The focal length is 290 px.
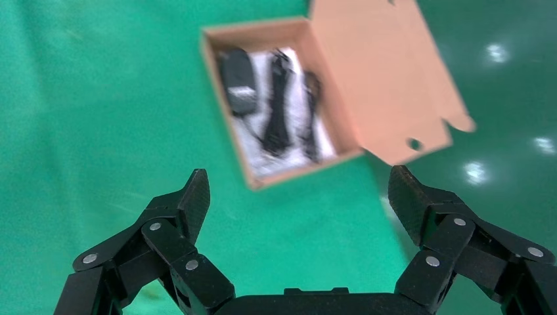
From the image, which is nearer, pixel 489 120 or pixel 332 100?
pixel 332 100

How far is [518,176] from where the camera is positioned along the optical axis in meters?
0.656

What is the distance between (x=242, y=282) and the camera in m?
0.396

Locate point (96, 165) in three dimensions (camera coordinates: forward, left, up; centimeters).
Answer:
(37.2, 24.0, -0.7)

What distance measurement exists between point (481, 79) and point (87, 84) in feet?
2.706

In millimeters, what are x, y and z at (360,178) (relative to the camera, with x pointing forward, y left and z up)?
(507, -141, -31)

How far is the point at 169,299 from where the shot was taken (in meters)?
0.359

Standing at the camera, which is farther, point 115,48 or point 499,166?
point 499,166

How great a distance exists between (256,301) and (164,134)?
387 millimetres

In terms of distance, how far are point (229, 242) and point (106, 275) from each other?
0.331 meters

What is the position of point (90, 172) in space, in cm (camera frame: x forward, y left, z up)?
(36.8, 24.5, -1.5)

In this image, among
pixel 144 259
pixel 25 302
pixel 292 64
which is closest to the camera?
pixel 144 259

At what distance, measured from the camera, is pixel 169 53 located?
1.470ft

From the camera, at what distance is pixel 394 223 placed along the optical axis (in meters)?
0.507

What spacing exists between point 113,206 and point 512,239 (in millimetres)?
401

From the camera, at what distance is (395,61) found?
0.501m

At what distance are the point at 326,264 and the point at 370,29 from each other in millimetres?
405

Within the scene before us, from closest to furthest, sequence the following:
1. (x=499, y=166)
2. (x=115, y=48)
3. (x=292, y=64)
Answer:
(x=115, y=48) → (x=292, y=64) → (x=499, y=166)

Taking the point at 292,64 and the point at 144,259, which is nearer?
the point at 144,259

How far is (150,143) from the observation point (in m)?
0.403

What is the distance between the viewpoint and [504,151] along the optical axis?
2.165 feet

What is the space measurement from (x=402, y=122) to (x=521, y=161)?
1.372ft

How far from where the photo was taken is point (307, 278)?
42.8cm
